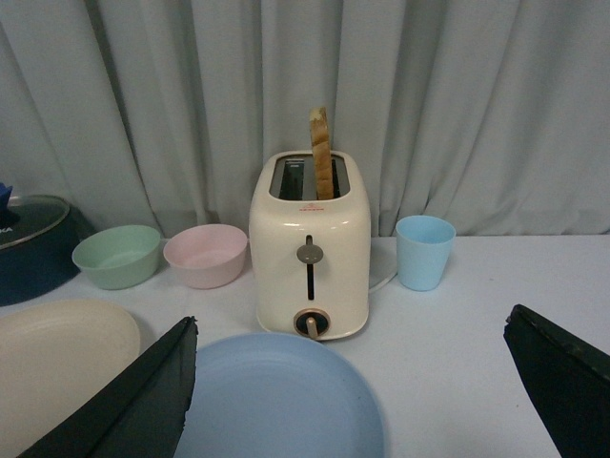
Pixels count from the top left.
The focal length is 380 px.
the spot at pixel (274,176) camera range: 45 cm
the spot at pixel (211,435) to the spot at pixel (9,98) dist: 50 cm
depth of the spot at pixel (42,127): 53 cm
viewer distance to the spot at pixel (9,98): 50 cm
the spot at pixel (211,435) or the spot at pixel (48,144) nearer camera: The spot at pixel (211,435)
